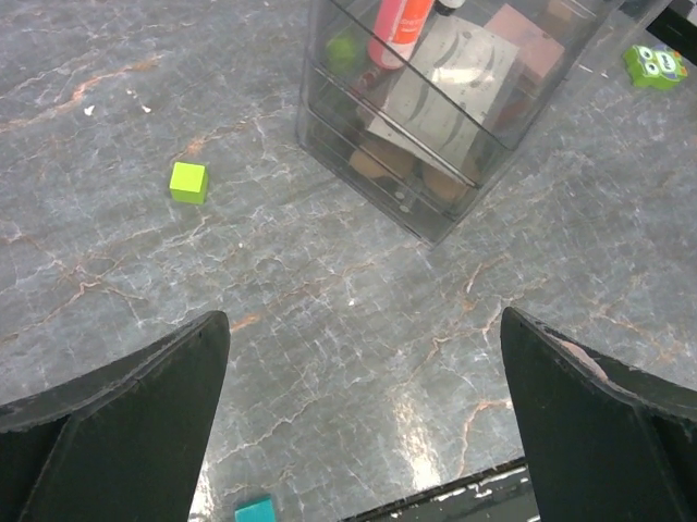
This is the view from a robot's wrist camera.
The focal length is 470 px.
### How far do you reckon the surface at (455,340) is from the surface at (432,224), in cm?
10.4 cm

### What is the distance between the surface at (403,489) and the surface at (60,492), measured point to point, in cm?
33.7 cm

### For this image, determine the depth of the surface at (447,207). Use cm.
37.0 cm

